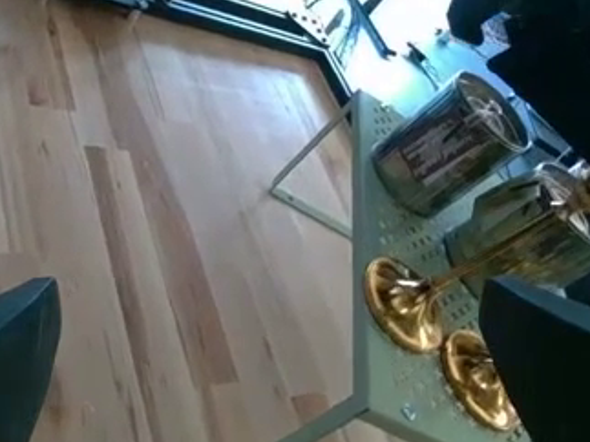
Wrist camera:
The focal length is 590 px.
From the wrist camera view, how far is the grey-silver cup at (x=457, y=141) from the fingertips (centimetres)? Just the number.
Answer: 35.2
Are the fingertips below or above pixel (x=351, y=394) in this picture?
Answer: above
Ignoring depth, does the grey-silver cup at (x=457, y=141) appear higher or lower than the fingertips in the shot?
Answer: higher
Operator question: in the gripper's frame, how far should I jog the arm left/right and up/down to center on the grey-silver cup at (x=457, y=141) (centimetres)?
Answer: right 15.3, then down 5.5
